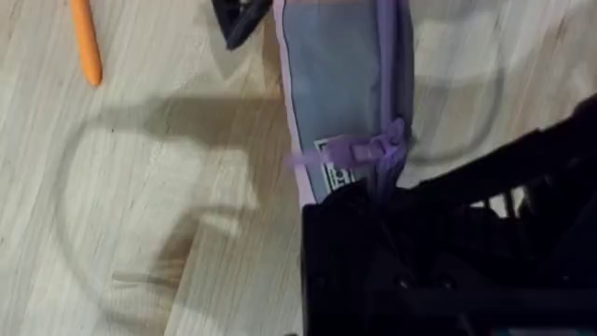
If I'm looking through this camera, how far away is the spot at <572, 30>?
31.5 cm
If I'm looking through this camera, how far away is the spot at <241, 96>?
25.3 cm
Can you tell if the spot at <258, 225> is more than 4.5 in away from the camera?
yes
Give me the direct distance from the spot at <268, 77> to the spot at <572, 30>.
28.9 cm
